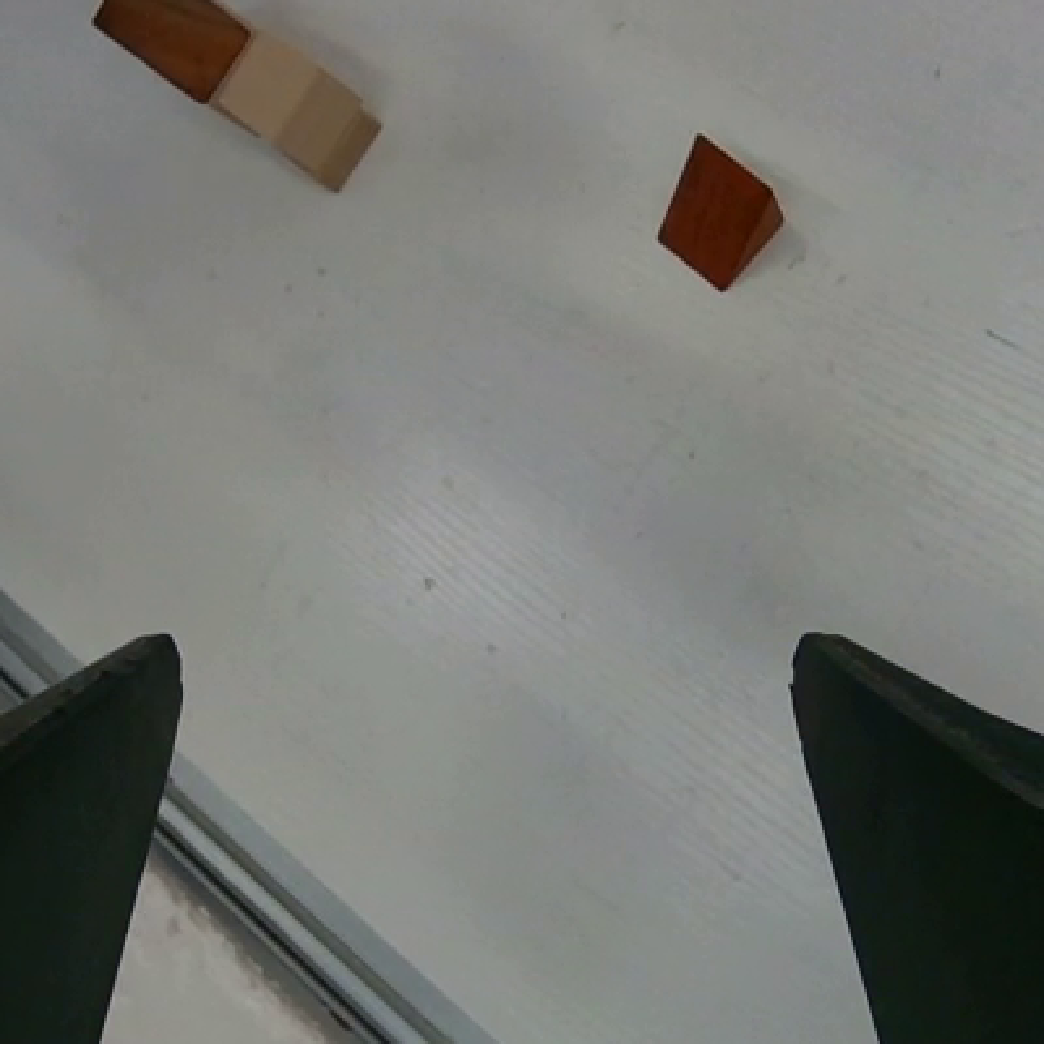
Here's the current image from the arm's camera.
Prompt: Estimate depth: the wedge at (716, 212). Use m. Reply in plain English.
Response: The distance between the lens and the wedge at (716, 212) is 0.303 m.

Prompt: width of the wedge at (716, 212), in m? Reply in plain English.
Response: The real-world width of the wedge at (716, 212) is close to 0.032 m.

